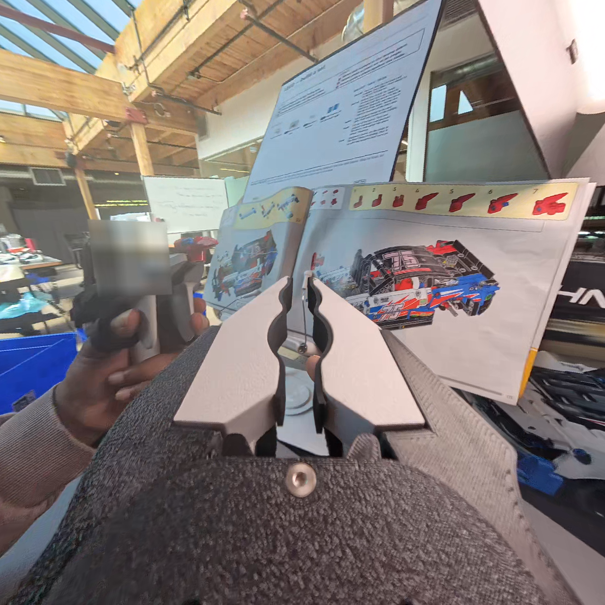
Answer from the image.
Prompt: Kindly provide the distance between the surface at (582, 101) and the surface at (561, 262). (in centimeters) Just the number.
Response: 13.7

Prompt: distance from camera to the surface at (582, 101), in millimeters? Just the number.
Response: 212

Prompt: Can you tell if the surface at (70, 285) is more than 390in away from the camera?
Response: no

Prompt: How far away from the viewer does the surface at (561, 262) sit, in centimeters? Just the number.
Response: 20.7

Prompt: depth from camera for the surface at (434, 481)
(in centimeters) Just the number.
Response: 4.9

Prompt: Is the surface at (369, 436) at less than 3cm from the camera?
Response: no

